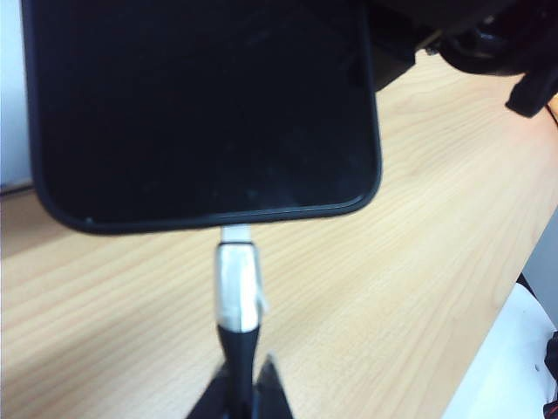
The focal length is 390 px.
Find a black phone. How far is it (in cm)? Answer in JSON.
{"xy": [205, 105], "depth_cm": 8.9}
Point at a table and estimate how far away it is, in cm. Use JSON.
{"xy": [392, 263], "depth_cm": 27.0}
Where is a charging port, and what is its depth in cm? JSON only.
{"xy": [235, 220], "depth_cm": 8.9}
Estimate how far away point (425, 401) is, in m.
0.236
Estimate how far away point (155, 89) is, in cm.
8.6
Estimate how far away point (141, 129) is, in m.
0.084
